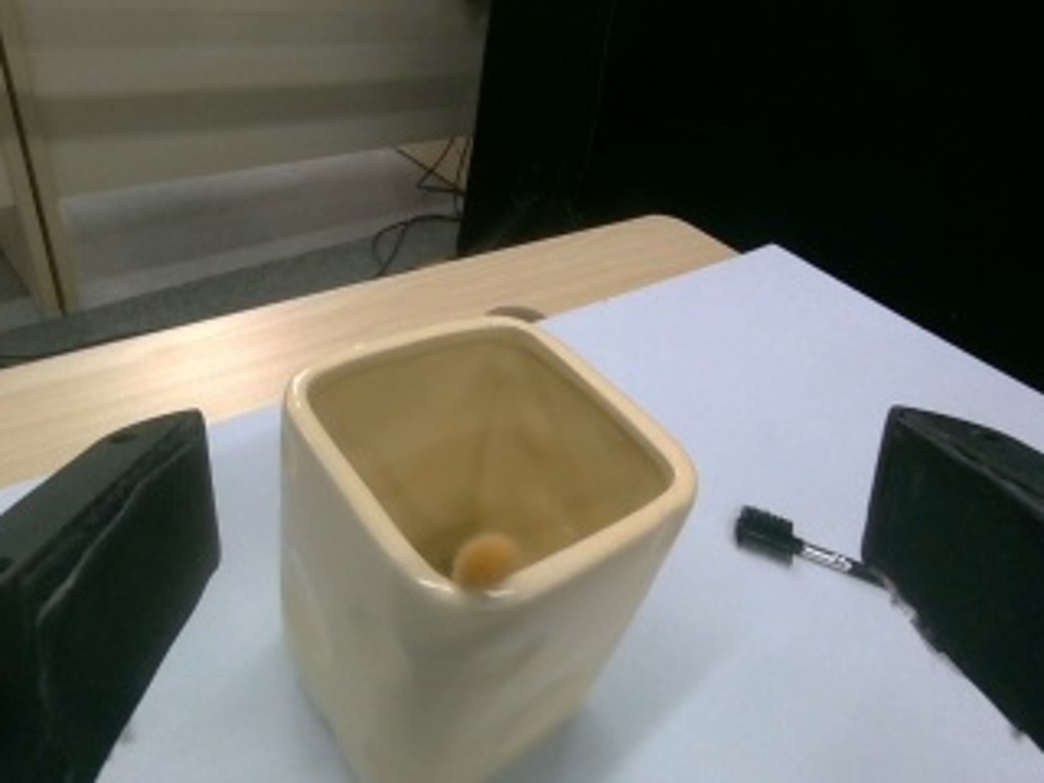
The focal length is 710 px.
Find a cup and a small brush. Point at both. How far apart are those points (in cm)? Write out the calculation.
Cup: at (487, 494), depth ≈ 23.9 cm
Small brush: at (768, 536), depth ≈ 30.4 cm
Difference across the image ≈ 12.6 cm
Depth difference = 30.4 - 23.9 = 6.5 cm
Total distance = sqrt(difference across the image^2 + depth difference^2) = sqrt(12.6^2 + 6.5^2) = 14.2 cm
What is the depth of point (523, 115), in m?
1.33
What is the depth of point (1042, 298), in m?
0.91
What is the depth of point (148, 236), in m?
1.55
